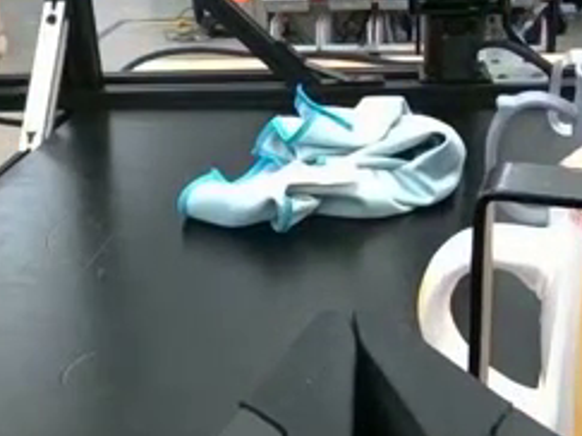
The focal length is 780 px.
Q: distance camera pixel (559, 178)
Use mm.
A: 111 mm
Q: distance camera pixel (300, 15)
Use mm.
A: 2227 mm
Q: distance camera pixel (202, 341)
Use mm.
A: 384 mm
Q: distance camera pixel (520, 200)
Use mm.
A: 110 mm
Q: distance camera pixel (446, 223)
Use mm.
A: 487 mm
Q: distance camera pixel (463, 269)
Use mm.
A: 201 mm
